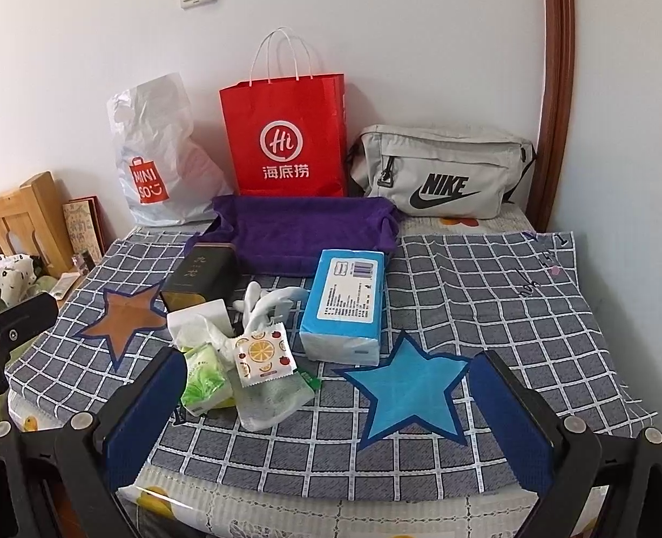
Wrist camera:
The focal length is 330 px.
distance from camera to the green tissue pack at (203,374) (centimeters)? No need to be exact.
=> 31 centimeters
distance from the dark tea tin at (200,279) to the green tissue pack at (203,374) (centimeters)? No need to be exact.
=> 16 centimeters
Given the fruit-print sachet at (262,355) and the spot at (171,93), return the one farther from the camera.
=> the spot at (171,93)
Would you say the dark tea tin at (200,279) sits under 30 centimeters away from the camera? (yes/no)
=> no
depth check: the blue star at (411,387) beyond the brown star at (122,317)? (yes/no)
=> no
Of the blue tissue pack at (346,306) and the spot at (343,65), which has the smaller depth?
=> the blue tissue pack at (346,306)
